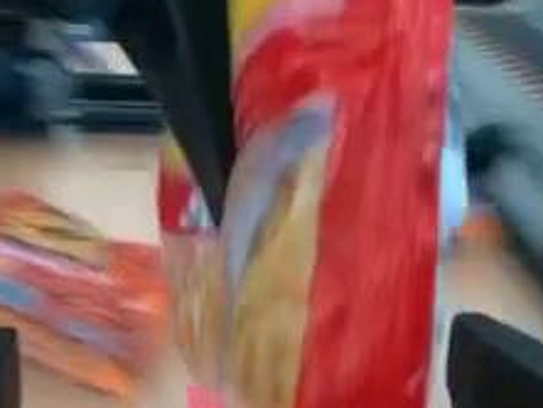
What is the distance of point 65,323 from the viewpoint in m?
0.390

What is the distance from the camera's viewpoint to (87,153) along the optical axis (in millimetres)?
612

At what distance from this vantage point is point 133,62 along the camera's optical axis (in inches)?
7.72

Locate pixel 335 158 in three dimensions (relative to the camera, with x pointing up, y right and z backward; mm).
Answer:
(6, 8, -112)

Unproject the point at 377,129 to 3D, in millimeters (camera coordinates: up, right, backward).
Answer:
(10, 14, -111)

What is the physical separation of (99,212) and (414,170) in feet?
1.502

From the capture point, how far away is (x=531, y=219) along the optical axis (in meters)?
0.616

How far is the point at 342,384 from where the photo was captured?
114mm

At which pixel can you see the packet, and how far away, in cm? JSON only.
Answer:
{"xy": [345, 163], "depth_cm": 11.1}

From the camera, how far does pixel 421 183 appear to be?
111mm

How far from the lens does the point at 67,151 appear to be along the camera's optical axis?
607 millimetres

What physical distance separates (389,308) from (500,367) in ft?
0.071

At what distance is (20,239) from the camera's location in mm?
427

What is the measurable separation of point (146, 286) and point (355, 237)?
329 mm

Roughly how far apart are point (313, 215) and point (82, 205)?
1.504 ft
